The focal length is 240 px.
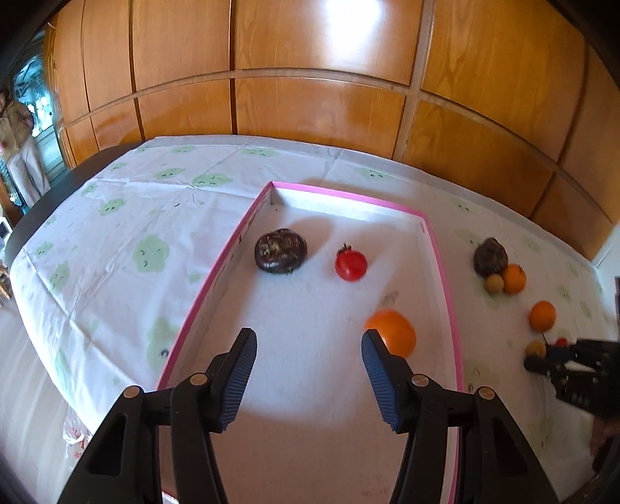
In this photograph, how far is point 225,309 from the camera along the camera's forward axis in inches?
7.12

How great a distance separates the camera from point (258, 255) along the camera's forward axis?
0.198 m

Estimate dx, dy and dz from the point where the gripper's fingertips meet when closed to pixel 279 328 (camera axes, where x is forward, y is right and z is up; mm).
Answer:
(45, -22, -10)

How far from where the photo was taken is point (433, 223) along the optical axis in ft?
0.977

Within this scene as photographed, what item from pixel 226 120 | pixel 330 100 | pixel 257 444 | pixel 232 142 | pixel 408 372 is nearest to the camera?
pixel 408 372

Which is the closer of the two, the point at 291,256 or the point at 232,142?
the point at 291,256

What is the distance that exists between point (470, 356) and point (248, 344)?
19.5 centimetres

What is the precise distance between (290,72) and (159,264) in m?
0.439

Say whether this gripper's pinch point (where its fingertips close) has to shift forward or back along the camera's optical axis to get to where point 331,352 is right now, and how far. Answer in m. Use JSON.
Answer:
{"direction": "forward", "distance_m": 0.036}

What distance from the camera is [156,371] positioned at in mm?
142

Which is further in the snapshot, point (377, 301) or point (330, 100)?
point (330, 100)

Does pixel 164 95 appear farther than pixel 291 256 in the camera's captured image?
Yes

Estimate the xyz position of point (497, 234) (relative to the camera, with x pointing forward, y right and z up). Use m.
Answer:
(0.308, 0.322, 0.060)

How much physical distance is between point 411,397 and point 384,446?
92 millimetres

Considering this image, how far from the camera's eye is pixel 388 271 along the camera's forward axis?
223 mm

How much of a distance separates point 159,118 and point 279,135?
15.70 inches

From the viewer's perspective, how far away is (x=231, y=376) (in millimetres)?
78

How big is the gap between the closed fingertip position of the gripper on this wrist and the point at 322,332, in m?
0.049

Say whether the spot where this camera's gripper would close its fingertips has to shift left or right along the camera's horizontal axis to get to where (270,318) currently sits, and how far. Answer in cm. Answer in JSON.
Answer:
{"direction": "left", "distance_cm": 2.9}

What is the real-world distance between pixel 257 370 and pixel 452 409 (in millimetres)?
127

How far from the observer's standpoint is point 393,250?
0.244m

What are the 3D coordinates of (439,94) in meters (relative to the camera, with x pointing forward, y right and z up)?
(0.307, 0.248, 0.333)

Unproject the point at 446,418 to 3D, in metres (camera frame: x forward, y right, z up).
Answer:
(0.053, 0.042, -0.045)

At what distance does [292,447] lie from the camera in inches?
4.72

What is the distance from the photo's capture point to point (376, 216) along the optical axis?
0.876 feet

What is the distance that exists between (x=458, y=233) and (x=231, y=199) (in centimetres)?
31.7

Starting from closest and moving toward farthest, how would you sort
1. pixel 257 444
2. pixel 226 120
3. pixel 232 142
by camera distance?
1. pixel 257 444
2. pixel 232 142
3. pixel 226 120
